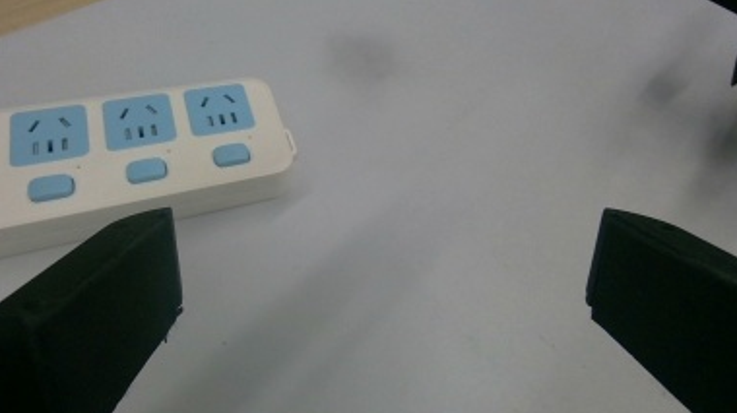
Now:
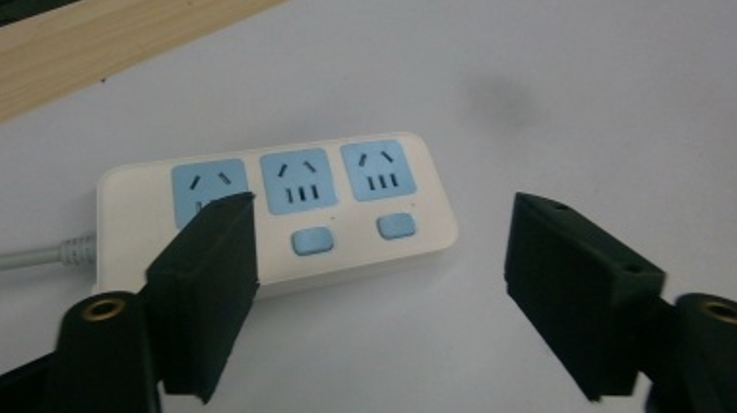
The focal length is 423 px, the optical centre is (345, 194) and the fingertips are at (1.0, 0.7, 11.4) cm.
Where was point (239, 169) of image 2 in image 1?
[80, 114]
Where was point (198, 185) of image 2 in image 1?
[37, 128]
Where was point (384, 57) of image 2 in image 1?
[251, 24]
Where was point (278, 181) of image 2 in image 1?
[118, 122]
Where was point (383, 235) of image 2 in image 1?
[217, 163]
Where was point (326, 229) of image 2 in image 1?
[161, 160]
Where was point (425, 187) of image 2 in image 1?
[264, 122]
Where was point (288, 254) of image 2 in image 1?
[121, 183]
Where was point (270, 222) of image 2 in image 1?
[107, 157]
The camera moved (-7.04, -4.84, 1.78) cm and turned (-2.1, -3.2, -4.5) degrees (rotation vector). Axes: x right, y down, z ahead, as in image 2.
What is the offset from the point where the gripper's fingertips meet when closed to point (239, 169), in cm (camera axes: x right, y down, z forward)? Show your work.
Match in image 1: (80, 114)
Lens distortion: small
With the camera's turn undone = (80, 114) rotated by (2.1, 3.2, 4.5) degrees = (117, 81)
Disparity in x = 117 − 239 = -122 px
Pixels from centre = 117 − 345 = -228 px
Depth = (focal length × move right − pixels from centre × move ahead) / disparity = (423 × (-7.04) − (-228) × 1.78) / (-122) = (-2977.92 − (-405.84)) / (-122) = -2572.08 / (-122) = 21.1 cm
Right of the camera = (x − centre x) × depth / focal length = (239 − 345) × 21.1 / 423 = -5.3 cm
Down from the camera = (y − centre y) × depth / focal length = (169 − 194) × 21.1 / 423 = -1.2 cm
Offset = (right, down, depth) − fingertips = (-5.3, -1.2, 21.1) − (1.0, 0.7, 11.4) = (-6.3, -1.9, 9.7) cm
Between the fingers? no
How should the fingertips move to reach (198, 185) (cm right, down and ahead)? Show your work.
Match in image 1: (37, 128)
Lens distortion: small
With the camera's turn undone = (37, 128) rotated by (2.1, 3.2, 4.5) degrees = (76, 92)
Disparity in x = 76 − 198 = -122 px
Pixels from centre = 76 − 345 = -269 px
Depth = (focal length × move right − pixels from centre × move ahead) / disparity = (423 × (-7.04) − (-269) × 1.78) / (-122) = (-2977.92 − (-478.82)) / (-122) = -2499.1 / (-122) = 20.5 cm
Right of the camera = (x − centre x) × depth / focal length = (198 − 345) × 20.5 / 423 = -7.1 cm
Down from the camera = (y − centre y) × depth / focal length = (185 − 194) × 20.5 / 423 = -0.4 cm
Offset = (right, down, depth) − fingertips = (-7.1, -0.4, 20.5) − (1.0, 0.7, 11.4) = (-8.1, -1.1, 9.1) cm
Between the fingers? no
